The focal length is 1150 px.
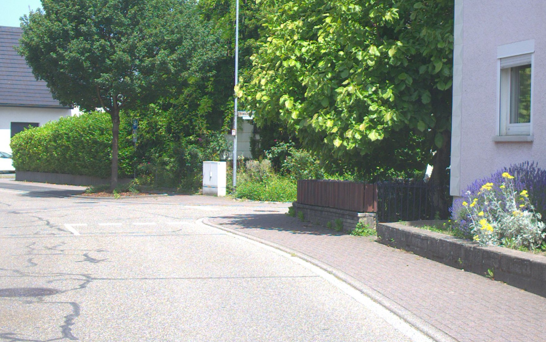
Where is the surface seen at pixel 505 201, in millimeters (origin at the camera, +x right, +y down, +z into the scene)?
(2971, 390, 14666)

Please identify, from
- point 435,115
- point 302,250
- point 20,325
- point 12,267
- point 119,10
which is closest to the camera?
point 20,325

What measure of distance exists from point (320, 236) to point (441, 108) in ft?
10.4

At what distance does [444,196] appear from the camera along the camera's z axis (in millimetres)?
22152

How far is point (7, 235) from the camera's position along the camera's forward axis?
21988mm

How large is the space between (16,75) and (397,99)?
193 ft

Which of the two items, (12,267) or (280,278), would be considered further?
(12,267)

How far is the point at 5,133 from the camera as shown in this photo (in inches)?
2906

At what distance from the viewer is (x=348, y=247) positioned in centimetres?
1877

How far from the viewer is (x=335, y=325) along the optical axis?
34.9ft

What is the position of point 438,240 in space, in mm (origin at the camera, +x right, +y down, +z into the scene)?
(2286, 952, 15929)

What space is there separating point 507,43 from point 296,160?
21685 mm

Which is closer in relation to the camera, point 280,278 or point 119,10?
point 280,278

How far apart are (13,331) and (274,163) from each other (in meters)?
27.4

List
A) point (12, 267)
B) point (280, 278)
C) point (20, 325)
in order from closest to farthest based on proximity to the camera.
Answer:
1. point (20, 325)
2. point (280, 278)
3. point (12, 267)

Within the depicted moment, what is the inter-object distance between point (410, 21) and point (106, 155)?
94.8 ft

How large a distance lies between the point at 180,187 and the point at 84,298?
100ft

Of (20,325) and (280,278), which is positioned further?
(280,278)

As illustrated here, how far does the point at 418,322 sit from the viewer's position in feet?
35.3

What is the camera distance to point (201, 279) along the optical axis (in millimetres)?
14412

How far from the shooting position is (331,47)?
21.2 meters

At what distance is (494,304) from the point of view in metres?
11.6

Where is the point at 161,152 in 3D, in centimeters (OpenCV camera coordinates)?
(-442, -72, 4553)
